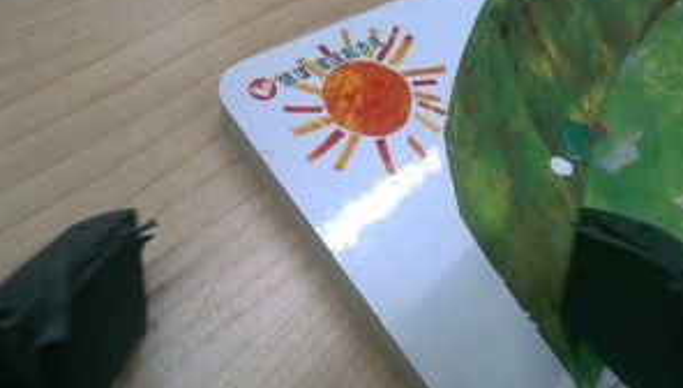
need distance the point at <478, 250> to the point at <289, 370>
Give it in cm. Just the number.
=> 4.7
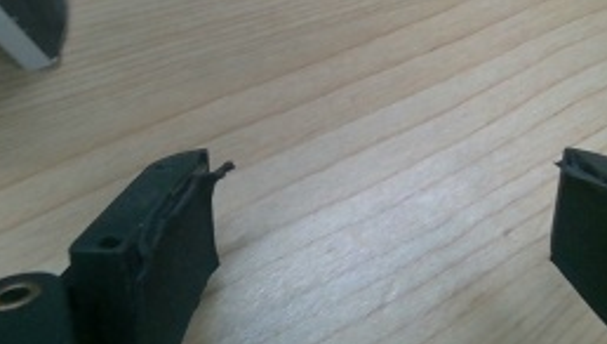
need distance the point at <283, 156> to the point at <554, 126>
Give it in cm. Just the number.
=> 7.7
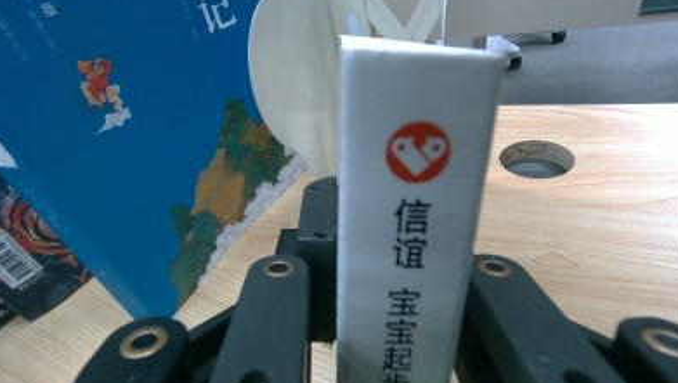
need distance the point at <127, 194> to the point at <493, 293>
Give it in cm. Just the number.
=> 19.2
